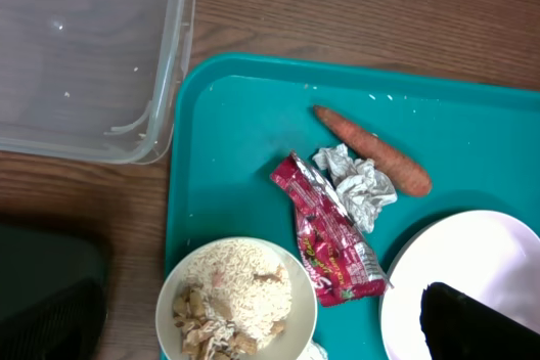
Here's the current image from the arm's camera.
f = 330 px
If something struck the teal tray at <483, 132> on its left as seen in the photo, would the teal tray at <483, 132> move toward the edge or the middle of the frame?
The edge.
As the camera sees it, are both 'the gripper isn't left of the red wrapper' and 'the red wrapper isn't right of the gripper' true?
No.
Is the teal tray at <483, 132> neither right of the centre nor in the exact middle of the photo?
No.
